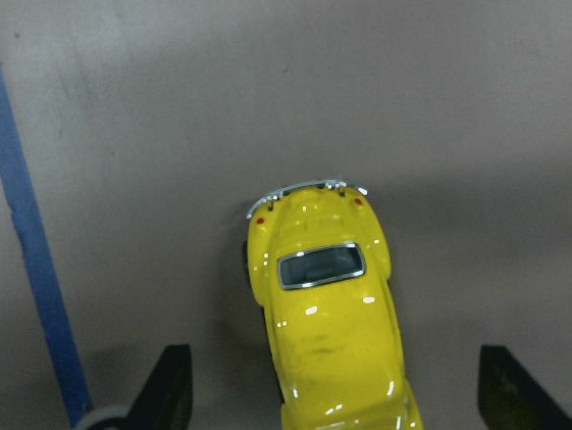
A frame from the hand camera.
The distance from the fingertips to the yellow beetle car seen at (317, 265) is 0.040 m.
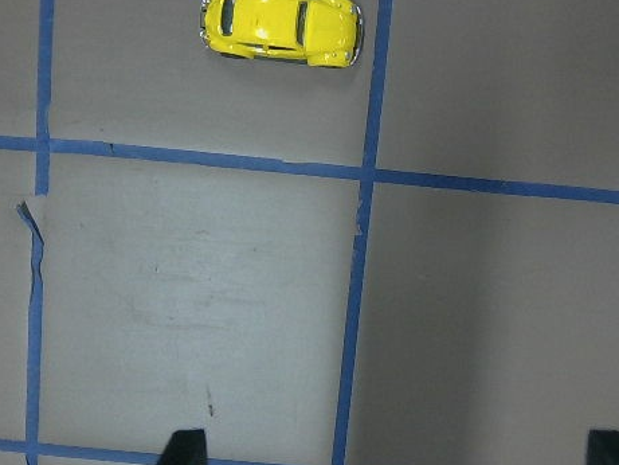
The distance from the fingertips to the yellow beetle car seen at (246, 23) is 0.333 m.
